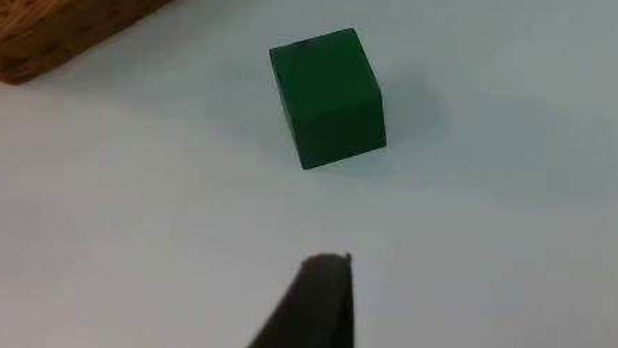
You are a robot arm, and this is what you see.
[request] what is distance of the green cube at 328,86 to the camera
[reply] 43.8 cm.
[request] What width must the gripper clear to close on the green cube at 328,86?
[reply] 4.9 cm.
